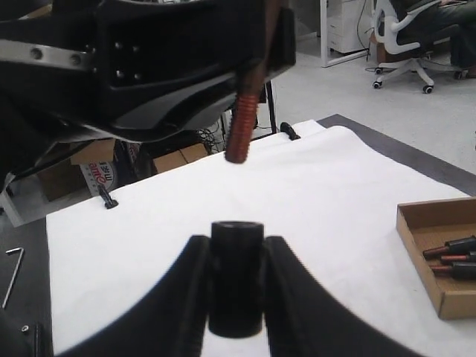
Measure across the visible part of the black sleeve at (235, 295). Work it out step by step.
Actual size ≈ 3.3 cm
Edge pixels: (235, 338), (237, 222)
Size in the image = √((237 - 235)² + (338 - 222)²) = 116 px
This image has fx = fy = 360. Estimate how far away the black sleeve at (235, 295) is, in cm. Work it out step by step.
Distance from the camera = focal length · actual size / size in the image = 360 · 3.3 / 116 = 10.2 cm
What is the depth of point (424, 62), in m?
3.198
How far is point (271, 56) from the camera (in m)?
0.130
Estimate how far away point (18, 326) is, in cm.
46.4
